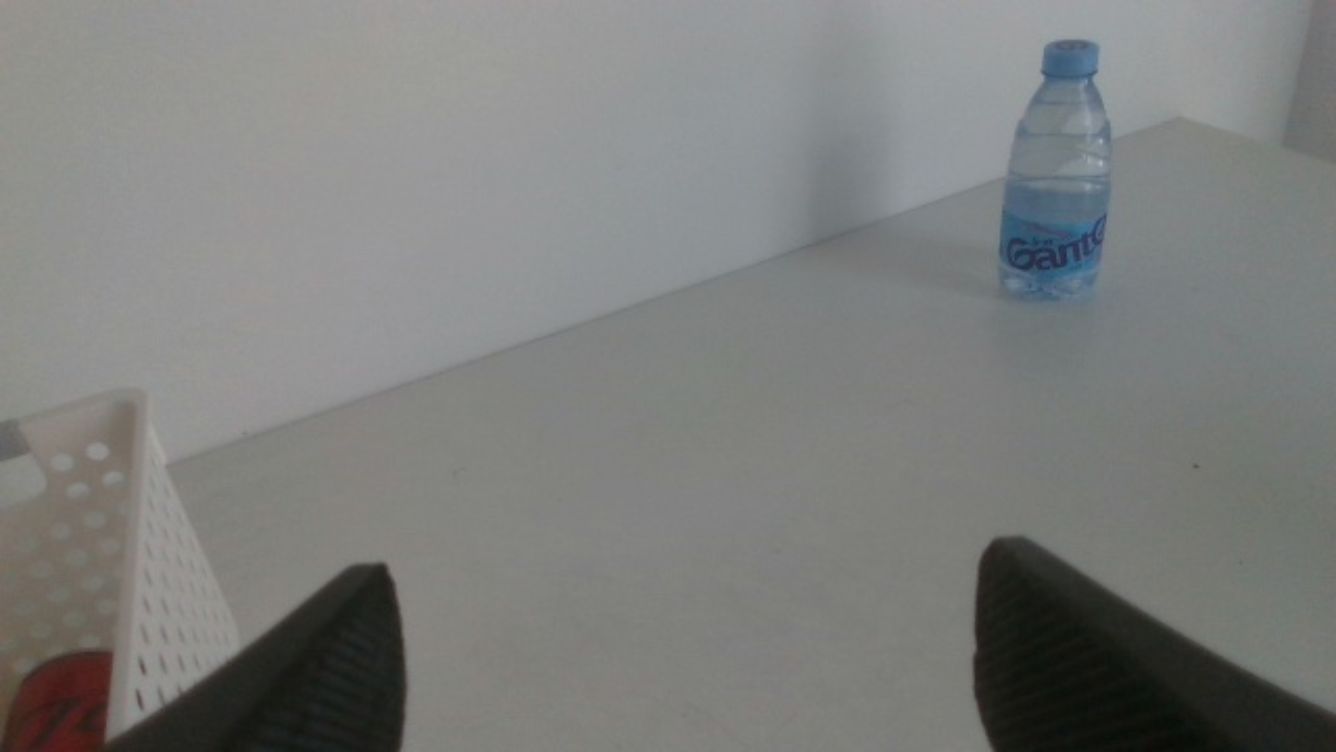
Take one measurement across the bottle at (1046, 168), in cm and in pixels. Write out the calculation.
True size ≈ 6.2 cm
Opposite edges: (1010, 164), (1109, 175)
Size in pixels = √((1109 - 1010)² + (175 - 164)²) = 100 px
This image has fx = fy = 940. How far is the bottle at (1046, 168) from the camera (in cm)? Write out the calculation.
Depth = focal length · true size / size in pixels = 940 · 6.2 / 100 = 58.3 cm
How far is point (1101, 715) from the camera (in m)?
0.09
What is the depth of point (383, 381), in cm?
66.5
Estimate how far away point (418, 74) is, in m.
0.57
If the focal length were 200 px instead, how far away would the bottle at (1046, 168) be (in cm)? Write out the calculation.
Depth = focal length · true size / size in pixels = 200 · 6.2 / 100 = 12.4 cm
